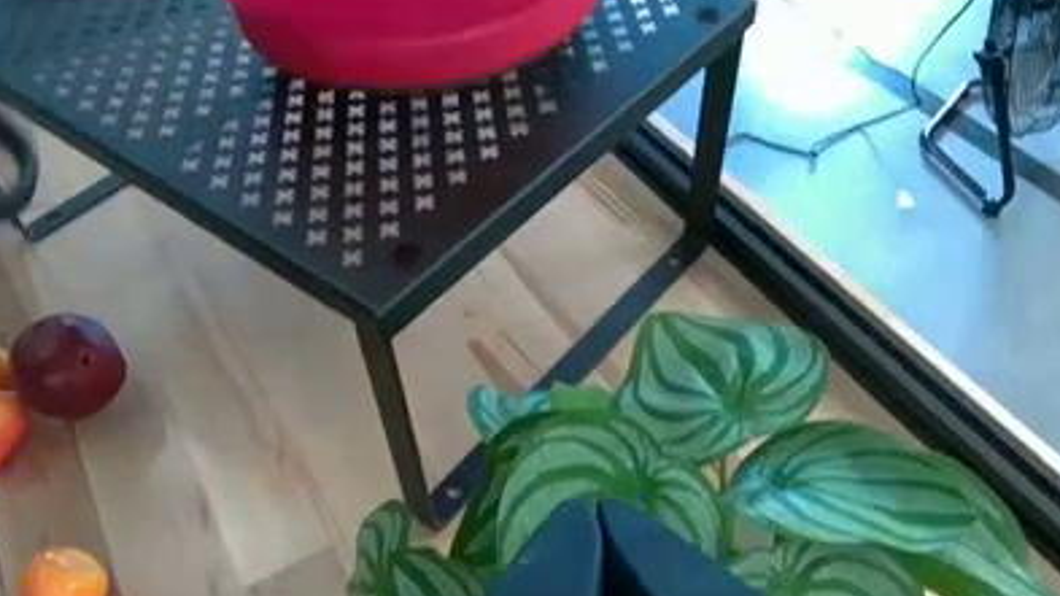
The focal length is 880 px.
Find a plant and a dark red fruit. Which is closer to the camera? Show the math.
Plant: at (850, 524), depth ≈ 19.7 cm
Dark red fruit: at (66, 357), depth ≈ 37.9 cm
Compare the depths: 19.7 < 37.9
Closer to the camera: plant
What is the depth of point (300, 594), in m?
0.34
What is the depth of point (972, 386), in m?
0.38
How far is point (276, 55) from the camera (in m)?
0.30
